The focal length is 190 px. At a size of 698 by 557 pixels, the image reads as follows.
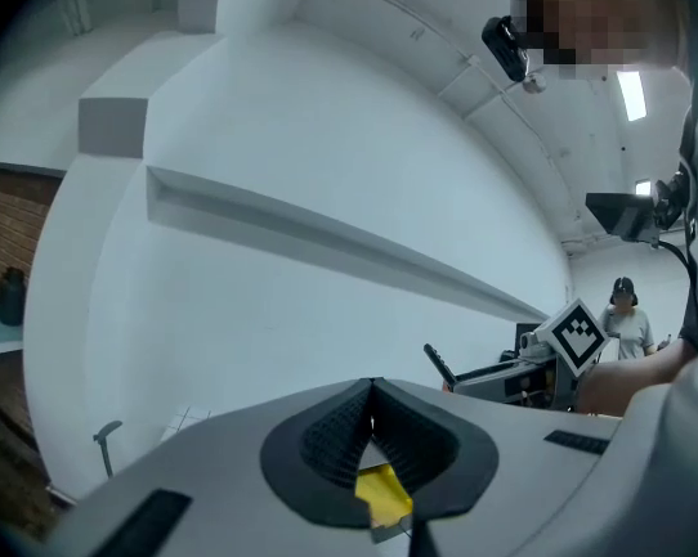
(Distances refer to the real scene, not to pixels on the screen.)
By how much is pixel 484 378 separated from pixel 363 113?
46.37 inches

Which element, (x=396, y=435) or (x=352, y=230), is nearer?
(x=396, y=435)

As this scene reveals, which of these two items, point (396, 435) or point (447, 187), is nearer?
point (396, 435)

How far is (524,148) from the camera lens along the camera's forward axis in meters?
1.33

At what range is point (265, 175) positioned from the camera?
618 millimetres

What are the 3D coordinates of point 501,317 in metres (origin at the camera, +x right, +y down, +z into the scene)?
(1.283, 0.328, 1.335)

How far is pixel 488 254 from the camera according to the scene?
1.11 meters

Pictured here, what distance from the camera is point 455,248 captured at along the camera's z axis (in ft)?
3.13

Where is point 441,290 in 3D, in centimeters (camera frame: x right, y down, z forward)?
(54.2, 6.8, 106.5)

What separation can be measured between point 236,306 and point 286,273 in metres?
0.23

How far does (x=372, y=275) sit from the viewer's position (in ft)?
2.95

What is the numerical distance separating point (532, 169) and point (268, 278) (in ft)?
9.33

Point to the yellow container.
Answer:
[385, 498]

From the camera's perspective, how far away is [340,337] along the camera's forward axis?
2.649 ft

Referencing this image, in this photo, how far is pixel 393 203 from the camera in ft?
2.69

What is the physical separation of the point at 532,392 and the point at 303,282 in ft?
2.46

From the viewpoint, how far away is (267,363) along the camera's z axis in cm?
68.7

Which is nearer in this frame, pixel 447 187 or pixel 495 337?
pixel 447 187
